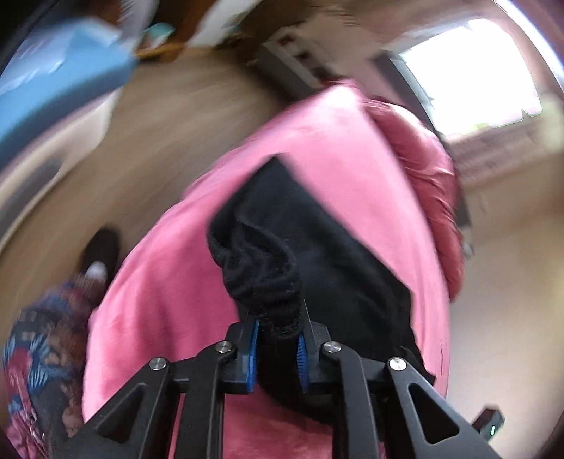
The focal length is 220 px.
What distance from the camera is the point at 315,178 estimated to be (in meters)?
0.287

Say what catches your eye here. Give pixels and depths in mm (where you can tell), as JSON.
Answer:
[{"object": "patterned garment", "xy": [39, 353]}, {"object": "pants", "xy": [317, 247], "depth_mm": 214}, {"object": "bedspread", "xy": [169, 300], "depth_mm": 129}]

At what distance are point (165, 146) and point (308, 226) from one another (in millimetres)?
667

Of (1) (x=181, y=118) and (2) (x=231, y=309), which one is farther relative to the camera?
(1) (x=181, y=118)

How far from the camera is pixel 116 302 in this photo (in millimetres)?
110

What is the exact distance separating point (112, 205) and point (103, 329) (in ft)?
1.743

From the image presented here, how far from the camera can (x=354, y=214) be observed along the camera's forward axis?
332 millimetres

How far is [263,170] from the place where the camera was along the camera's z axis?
0.188 m

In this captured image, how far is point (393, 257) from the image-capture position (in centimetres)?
41.9

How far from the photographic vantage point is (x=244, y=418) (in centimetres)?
12.3

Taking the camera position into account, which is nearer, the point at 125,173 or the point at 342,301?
the point at 342,301

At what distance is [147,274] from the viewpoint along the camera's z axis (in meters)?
0.127

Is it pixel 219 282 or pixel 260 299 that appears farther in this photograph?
pixel 219 282

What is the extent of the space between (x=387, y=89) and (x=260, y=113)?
100.7cm

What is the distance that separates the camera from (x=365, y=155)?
1.623 feet

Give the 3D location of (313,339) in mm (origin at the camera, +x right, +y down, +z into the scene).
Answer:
(14, 38, 83)

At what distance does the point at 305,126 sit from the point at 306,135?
3.4 centimetres

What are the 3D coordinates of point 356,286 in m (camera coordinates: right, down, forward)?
(0.085, 0.045, 0.226)
